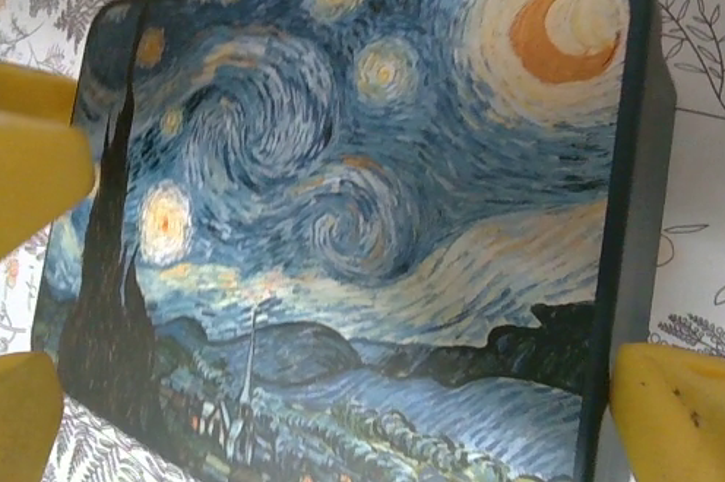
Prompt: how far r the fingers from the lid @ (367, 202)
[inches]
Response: around 1.5 inches

